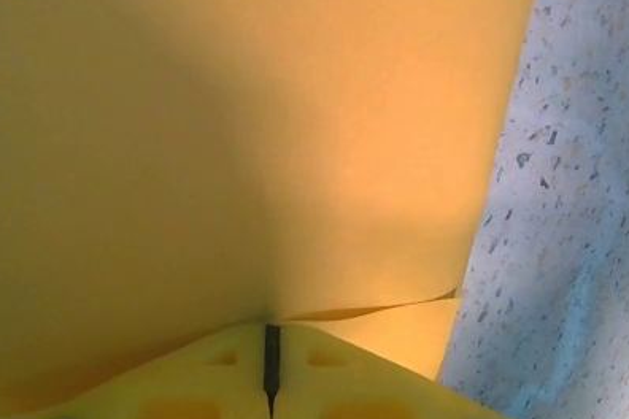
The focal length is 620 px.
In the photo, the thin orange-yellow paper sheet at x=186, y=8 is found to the left of the gripper.
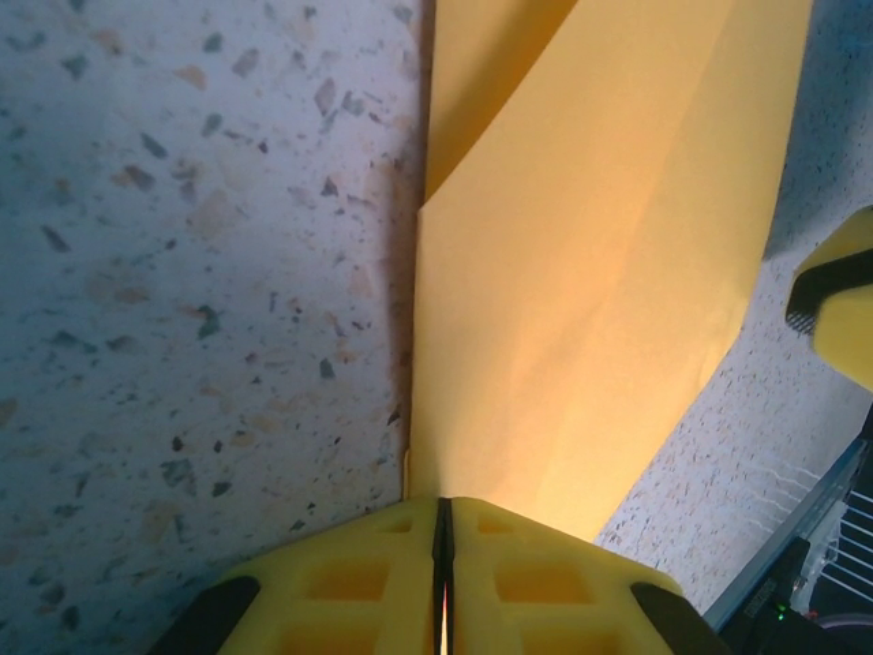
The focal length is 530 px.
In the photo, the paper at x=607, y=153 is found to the right of the gripper.
